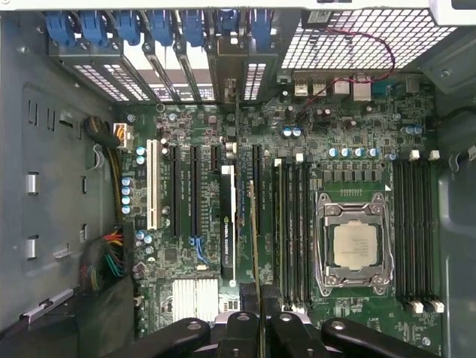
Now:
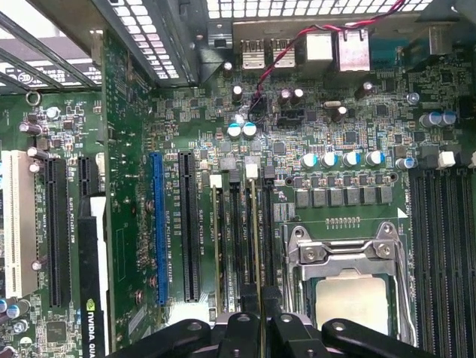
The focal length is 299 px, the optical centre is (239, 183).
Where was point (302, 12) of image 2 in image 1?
[334, 67]
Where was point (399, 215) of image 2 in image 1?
[386, 189]
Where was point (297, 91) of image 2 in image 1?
[326, 110]
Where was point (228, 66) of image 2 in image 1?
[285, 93]
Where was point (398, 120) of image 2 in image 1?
[387, 130]
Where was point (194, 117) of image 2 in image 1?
[261, 123]
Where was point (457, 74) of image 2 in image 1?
[424, 103]
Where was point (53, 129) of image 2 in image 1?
[172, 127]
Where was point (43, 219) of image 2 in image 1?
[164, 184]
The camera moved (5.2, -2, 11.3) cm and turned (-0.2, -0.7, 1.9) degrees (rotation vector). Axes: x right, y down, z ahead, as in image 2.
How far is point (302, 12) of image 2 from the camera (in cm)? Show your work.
In image 1: (334, 67)
Lens distortion: small
With the camera's turn undone = (334, 67) rotated by (0.2, 0.7, -1.9) degrees = (334, 62)
Parallax in y = 62 - 12 = 50 px
Pixels from centre = 62 - 183 = -121 px
Depth = (focal length * move down - pixels from centre * move ahead) / parallax = (299 * (-2) - (-121) * 11.3) / 50 = (-598 - (-1367.3)) / 50 = 769.3 / 50 = 15.4 cm
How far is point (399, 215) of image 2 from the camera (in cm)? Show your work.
In image 1: (386, 189)
Lens distortion: small
With the camera's turn undone = (386, 189) rotated by (0.2, 0.7, -1.9) degrees = (391, 183)
Parallax in y = 183 - 215 = -32 px
Pixels from centre = 183 - 183 = 0 px
Depth = (focal length * move down - pixels from centre * move ahead) / parallax = (299 * (-2) - 0 * 11.3) / (-32) = (-598 - 0) / (-32) = -598 / (-32) = 18.7 cm
